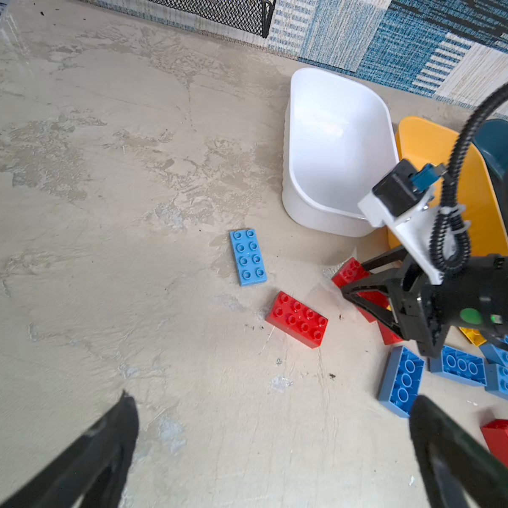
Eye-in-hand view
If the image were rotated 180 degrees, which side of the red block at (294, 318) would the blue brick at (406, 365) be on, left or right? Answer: Left.
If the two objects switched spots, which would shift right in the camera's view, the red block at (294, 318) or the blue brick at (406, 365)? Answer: The red block.
